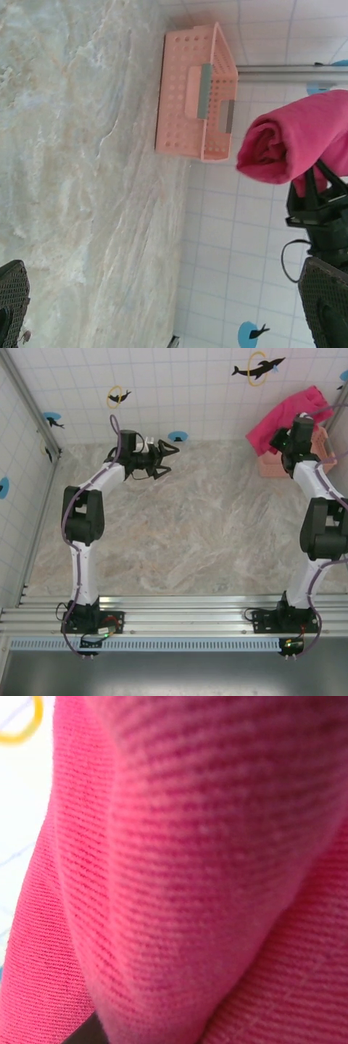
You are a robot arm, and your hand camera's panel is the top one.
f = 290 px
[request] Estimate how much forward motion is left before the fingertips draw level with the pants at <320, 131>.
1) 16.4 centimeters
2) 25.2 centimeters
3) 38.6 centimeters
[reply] 2)
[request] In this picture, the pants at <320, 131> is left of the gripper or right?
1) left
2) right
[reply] 2)
